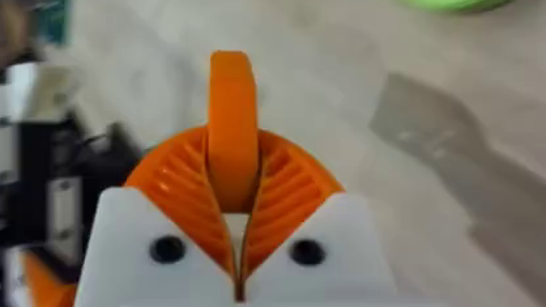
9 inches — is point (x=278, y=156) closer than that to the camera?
yep
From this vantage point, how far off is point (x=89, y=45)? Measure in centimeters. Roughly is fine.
The depth is 68 centimeters.
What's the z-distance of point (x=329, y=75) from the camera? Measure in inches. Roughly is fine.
Depth: 14 inches.
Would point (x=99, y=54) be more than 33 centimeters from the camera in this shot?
yep
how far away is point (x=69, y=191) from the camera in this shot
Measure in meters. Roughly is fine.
I'd say 0.37 meters.
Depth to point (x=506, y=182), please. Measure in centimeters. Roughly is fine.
The depth is 26 centimeters.
